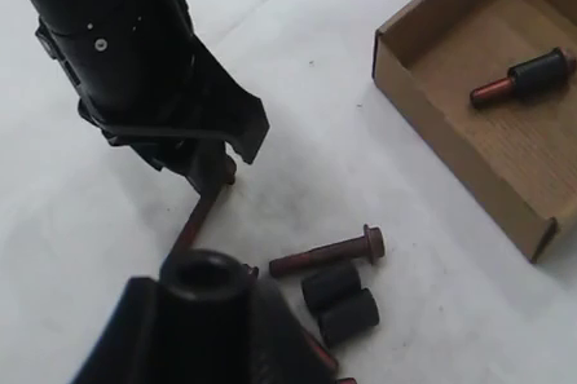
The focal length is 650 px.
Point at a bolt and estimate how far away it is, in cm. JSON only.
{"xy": [368, 247], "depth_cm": 37.2}
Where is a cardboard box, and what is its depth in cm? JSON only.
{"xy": [537, 160], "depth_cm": 38.6}
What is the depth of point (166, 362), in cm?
10.4
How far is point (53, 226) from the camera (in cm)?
42.4
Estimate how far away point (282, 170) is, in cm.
40.8
